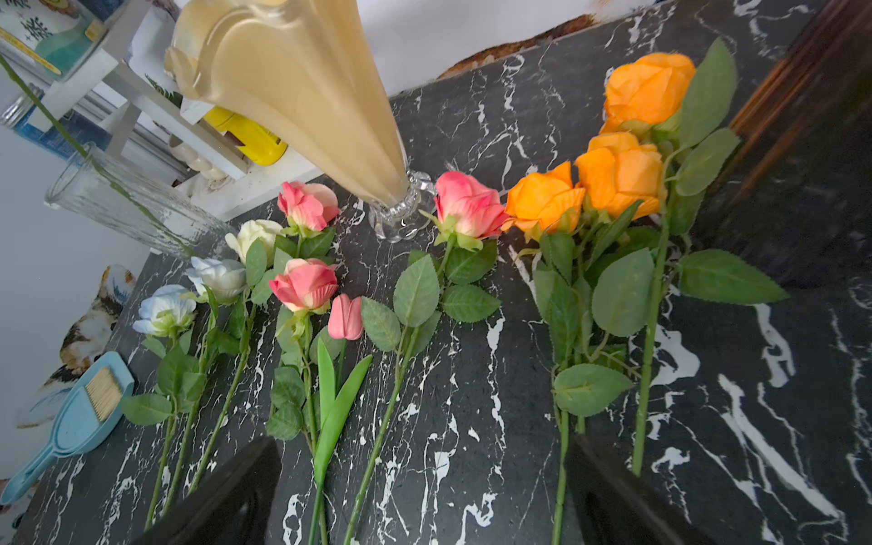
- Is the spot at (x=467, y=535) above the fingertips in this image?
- no
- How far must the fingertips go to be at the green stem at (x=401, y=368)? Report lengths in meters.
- approximately 0.188 meters
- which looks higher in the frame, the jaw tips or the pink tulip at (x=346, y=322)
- the pink tulip at (x=346, y=322)
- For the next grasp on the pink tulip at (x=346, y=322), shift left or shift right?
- left
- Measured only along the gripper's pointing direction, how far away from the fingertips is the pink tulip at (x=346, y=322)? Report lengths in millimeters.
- approximately 199 millimeters
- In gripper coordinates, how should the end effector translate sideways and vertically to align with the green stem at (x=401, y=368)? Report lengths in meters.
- 0.022 meters left and 0.107 meters down
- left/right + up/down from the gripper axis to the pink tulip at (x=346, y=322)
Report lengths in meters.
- 0.081 meters left and 0.093 meters down
